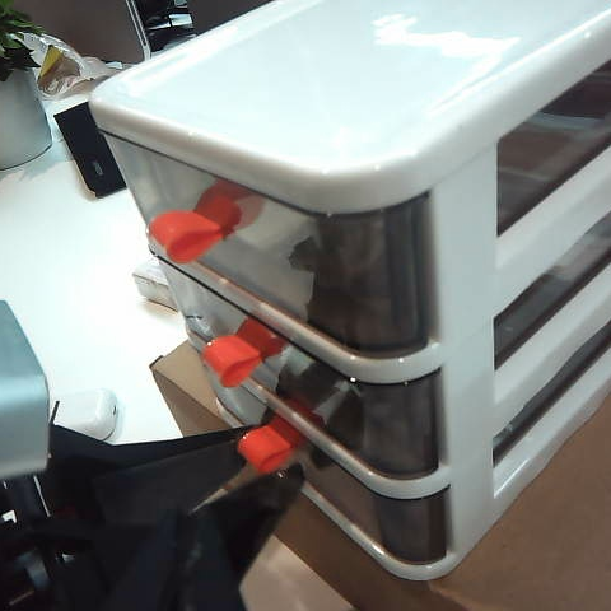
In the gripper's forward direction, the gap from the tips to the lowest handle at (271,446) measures 10 centimeters.
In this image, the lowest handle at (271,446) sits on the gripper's right.
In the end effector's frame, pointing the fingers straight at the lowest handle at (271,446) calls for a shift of 2 centimeters to the right and 8 centimeters down.
